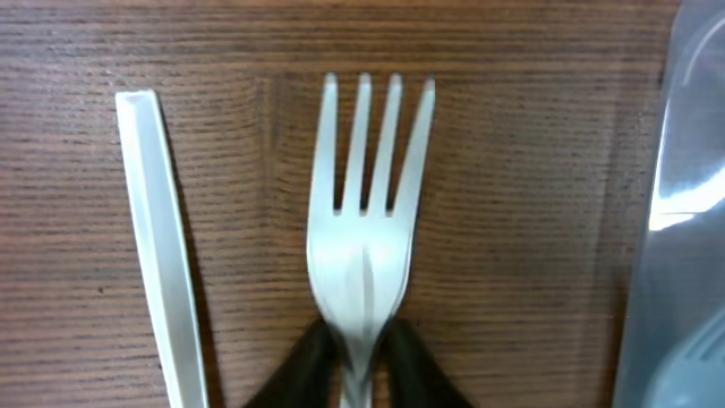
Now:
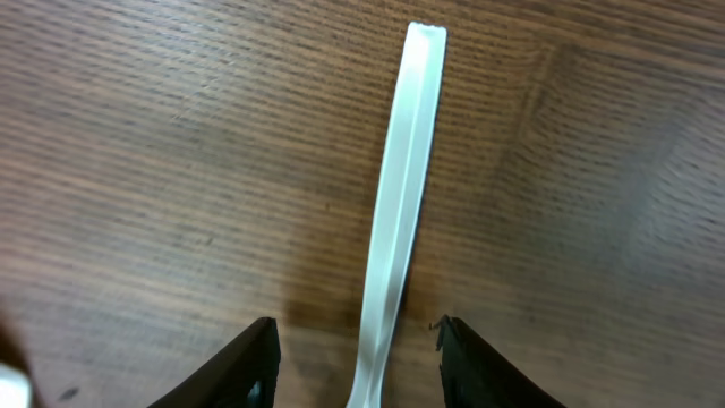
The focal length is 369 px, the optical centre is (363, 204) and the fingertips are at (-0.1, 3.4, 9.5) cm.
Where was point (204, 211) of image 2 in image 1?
out of view
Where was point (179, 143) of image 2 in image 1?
out of view
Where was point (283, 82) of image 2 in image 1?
[9, 180]
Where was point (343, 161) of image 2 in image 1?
[101, 241]
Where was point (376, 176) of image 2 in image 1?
[136, 247]
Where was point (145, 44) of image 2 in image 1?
out of view
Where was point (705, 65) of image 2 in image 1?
[418, 62]
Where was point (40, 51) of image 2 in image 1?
out of view
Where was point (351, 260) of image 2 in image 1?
[146, 338]
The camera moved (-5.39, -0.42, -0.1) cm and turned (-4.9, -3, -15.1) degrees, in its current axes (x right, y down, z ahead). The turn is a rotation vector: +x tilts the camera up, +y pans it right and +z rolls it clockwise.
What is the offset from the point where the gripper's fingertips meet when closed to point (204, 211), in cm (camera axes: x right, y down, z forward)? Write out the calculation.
Same point in image 1: out of view, so can't triangulate
Estimated depth ~ 9.7 cm
Right of the camera = (x - centre x) * depth / focal length = (204 - 363) * 9.7 / 369 = -4.2 cm
Down from the camera = (y - centre y) * depth / focal length = (211 - 204) * 9.7 / 369 = 0.2 cm
Offset = (right, down, depth) - fingertips = (-4.2, 0.2, 9.7) - (-0.1, 3.4, 9.5) = (-4.1, -3.2, 0.2) cm
Between the fingers? no
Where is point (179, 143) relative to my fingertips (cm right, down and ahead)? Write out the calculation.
Same point in image 1: out of view, so can't triangulate
Estimated depth ~ 9.2 cm
Right of the camera = (x - centre x) * depth / focal length = (179 - 363) * 9.2 / 369 = -4.6 cm
Down from the camera = (y - centre y) * depth / focal length = (143 - 204) * 9.2 / 369 = -1.5 cm
Offset = (right, down, depth) - fingertips = (-4.6, -1.5, 9.2) - (-0.1, 3.4, 9.5) = (-4.5, -4.9, -0.3) cm
Between the fingers? no
